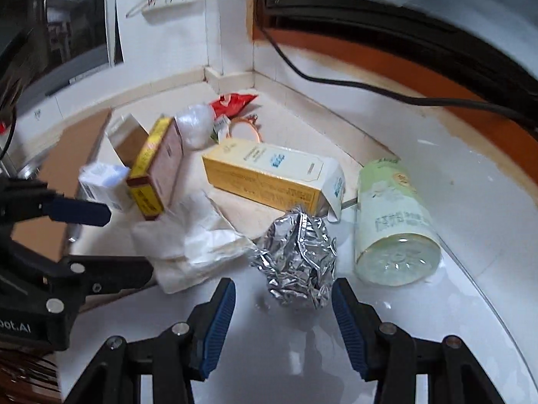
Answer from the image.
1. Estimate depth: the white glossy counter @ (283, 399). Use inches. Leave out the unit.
4.7
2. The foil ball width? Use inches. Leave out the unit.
2.1
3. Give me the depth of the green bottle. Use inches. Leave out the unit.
5.5
